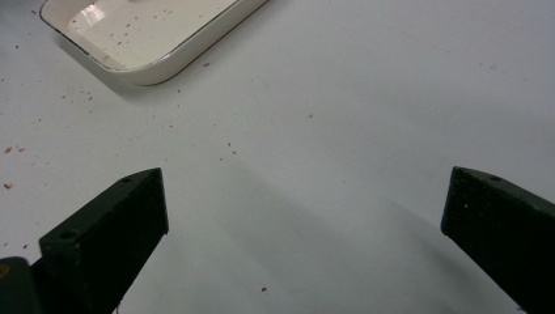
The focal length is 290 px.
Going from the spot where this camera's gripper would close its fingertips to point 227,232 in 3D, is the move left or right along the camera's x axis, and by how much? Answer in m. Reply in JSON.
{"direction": "left", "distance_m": 0.030}

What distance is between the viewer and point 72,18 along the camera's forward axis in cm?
23.2

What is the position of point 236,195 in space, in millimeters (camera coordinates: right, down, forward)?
(-19, 18, 131)

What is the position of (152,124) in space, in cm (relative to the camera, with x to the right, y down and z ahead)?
(-7.1, -1.8, 16.1)

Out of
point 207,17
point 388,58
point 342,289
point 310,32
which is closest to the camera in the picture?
point 342,289

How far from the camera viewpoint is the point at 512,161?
0.391 feet

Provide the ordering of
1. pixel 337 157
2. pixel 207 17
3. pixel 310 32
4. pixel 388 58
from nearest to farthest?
pixel 337 157, pixel 388 58, pixel 310 32, pixel 207 17

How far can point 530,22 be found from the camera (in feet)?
0.518

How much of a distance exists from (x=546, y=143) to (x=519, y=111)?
18 mm

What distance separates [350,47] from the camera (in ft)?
0.555

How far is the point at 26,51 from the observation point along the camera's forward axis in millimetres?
222

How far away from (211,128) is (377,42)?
110 millimetres

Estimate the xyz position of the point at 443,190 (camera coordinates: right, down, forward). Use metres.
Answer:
(0.069, 0.014, 0.118)

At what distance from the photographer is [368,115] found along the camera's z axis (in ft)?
0.468

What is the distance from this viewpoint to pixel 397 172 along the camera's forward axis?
0.125m

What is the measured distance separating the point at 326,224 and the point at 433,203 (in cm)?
4.4

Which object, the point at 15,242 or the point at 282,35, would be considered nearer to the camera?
the point at 15,242

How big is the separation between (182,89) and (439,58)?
14.8 cm

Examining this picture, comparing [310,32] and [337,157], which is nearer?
[337,157]

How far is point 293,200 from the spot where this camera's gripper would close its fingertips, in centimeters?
1.8

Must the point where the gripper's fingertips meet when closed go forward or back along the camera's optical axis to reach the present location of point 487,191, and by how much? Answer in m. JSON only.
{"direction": "back", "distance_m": 0.043}

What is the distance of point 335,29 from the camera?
18.0cm

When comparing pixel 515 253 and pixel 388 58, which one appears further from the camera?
pixel 388 58

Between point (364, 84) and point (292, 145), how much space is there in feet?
0.176

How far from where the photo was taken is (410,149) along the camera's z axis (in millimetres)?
129

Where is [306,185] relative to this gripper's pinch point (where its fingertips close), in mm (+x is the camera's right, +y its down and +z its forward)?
(5, 6, 16)

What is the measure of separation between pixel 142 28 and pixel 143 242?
18.8 cm
